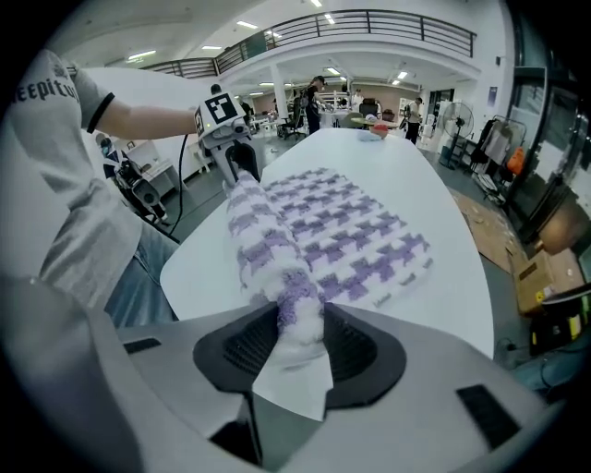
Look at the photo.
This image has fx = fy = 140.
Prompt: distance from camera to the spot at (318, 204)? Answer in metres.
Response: 0.269m

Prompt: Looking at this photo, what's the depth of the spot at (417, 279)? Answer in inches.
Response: 6.0in

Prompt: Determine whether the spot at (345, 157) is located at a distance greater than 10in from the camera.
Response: yes

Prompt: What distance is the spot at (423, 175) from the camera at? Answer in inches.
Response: 13.3in

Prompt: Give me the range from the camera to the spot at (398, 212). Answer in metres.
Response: 0.236m

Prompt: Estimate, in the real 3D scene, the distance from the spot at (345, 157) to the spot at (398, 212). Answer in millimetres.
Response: 294mm

